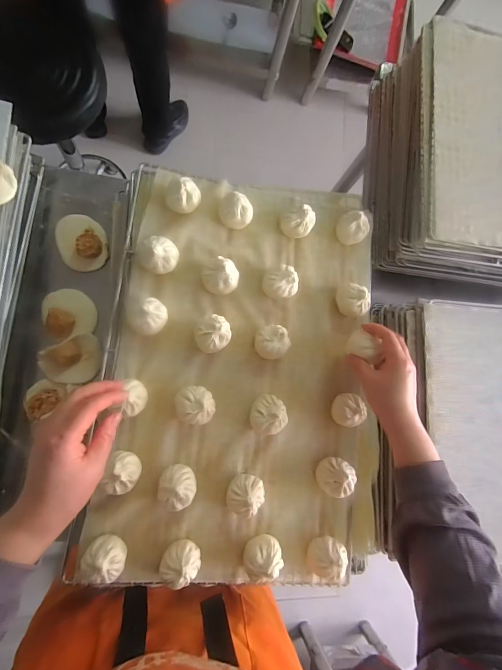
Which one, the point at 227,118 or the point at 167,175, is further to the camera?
the point at 227,118

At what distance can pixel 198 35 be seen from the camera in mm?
1334

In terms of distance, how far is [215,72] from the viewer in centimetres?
142.6

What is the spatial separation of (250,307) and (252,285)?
0.118 feet

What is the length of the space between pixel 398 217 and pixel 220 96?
52.02 inches

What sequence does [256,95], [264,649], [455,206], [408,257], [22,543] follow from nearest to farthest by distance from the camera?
[22,543] → [264,649] → [455,206] → [408,257] → [256,95]

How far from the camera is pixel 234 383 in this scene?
495 millimetres

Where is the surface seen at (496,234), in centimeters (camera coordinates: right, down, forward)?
(39.9, -16.4, 53.4)

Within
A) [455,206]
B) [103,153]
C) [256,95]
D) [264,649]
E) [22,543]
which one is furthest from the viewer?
[256,95]

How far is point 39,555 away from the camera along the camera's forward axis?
0.302 metres

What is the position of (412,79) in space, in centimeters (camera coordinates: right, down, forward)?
(28.5, -44.9, 57.9)

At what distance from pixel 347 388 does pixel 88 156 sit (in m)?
1.240

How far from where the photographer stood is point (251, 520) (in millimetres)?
473

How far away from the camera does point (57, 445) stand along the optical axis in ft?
1.005

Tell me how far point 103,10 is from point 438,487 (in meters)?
1.560

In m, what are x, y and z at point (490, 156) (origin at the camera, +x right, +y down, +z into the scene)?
(0.398, -0.298, 0.547)

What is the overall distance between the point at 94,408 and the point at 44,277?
0.368 metres

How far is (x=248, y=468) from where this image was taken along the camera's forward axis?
0.482 metres

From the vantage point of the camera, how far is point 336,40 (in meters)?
1.255

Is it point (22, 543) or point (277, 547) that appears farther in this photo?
point (277, 547)

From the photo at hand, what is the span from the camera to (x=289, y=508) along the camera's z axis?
1.599ft

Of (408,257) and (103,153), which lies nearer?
(408,257)

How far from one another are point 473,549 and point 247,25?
178.9 centimetres
